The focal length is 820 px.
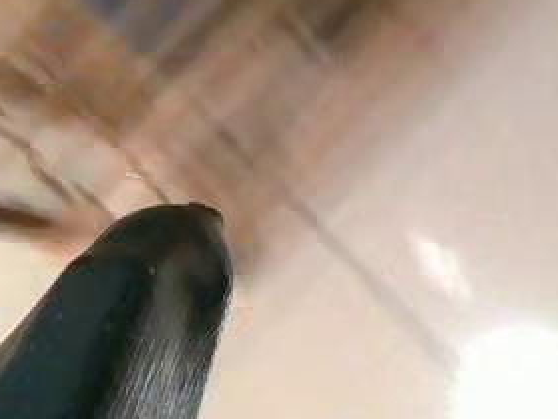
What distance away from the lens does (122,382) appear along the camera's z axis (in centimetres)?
6.9

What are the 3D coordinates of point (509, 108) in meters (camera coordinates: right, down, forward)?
(0.240, -0.104, 0.823)

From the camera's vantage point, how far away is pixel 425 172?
0.846m

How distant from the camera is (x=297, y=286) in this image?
883mm

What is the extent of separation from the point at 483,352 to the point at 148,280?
0.744 metres

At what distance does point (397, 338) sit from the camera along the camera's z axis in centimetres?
82.2

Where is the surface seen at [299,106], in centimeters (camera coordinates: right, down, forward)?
(2.3, -11.1, 87.8)

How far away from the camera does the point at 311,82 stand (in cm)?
85.9

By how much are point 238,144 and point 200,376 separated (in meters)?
0.737

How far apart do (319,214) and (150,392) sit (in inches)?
32.13

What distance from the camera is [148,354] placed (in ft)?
0.246

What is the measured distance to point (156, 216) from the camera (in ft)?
0.297

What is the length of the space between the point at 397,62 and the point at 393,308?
0.261 metres

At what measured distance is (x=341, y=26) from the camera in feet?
2.726

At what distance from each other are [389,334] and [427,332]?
40 millimetres

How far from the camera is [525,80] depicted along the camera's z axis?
0.821 m

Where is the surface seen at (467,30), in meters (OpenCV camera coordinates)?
(0.203, -0.193, 0.853)

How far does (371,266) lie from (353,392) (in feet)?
0.417
